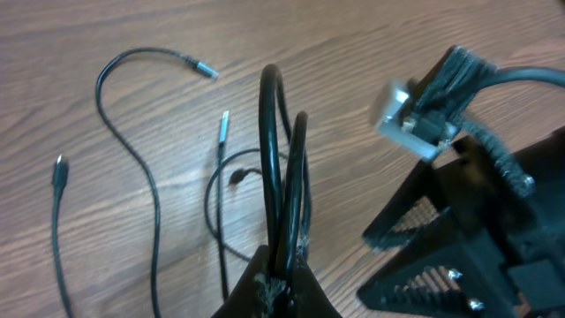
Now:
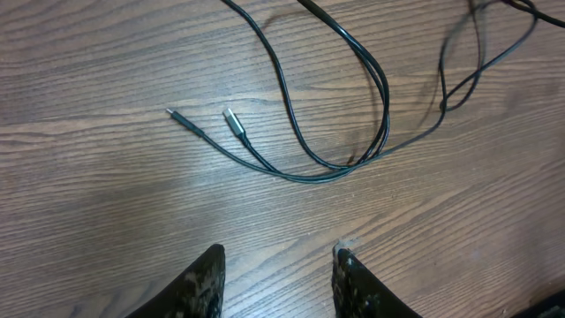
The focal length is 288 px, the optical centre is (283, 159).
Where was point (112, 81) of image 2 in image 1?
[17, 205]
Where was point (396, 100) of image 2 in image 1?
[310, 151]
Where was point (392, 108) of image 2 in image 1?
[307, 160]
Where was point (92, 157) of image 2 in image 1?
out of view
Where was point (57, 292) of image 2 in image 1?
out of view
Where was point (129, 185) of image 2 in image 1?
[43, 304]
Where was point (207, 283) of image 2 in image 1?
on the gripper
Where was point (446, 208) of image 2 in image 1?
hidden
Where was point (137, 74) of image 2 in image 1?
[43, 192]
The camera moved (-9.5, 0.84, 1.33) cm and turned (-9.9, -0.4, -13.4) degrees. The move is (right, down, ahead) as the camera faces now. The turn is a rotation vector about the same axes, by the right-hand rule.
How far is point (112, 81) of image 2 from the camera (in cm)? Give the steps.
In image 1: (17, 205)
Lens distortion: small
Without the rotation = (17, 205) rotated by (9.9, 0.4, 13.4) degrees = (21, 93)
Parallax in x = 21 - 112 = -91 px
Pixels from centre = 21 - 283 = -262 px
Depth = (focal length · move right - pixels from centre · move ahead) / parallax = (288 · (-9.5) - (-262) · 1.33) / (-91) = (-2736 - (-348.46)) / (-91) = -2387.54 / (-91) = 26.2 cm
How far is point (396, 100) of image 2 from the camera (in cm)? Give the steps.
In image 1: (310, 151)
Lens distortion: small
Without the rotation = (310, 151) rotated by (9.9, 0.4, 13.4) degrees = (320, 108)
Parallax in x = 320 - 396 = -76 px
Pixels from centre = 320 - 283 = 37 px
Depth = (focal length · move right - pixels from centre · move ahead) / parallax = (288 · (-9.5) - 37 · 1.33) / (-76) = (-2736 - 49.21) / (-76) = -2785.21 / (-76) = 36.6 cm
